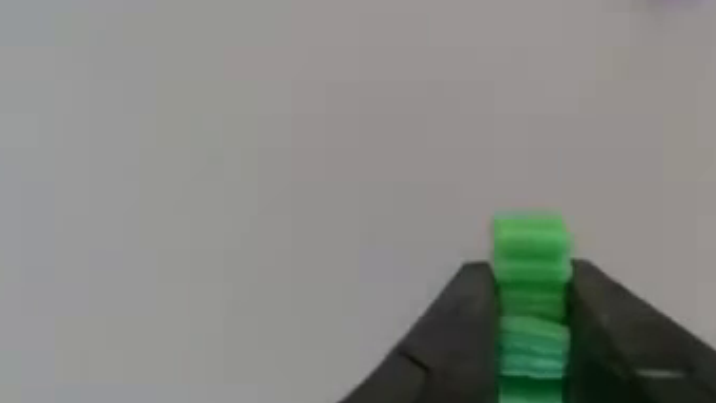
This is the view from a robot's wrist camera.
please estimate depth for pixel (x=22, y=152)
[millimeters]

173

please estimate depth for pixel (x=560, y=271)
[millimeters]

96

please estimate depth for pixel (x=77, y=336)
[millimeters]

175

please estimate depth for pixel (x=695, y=136)
[millimeters]

159

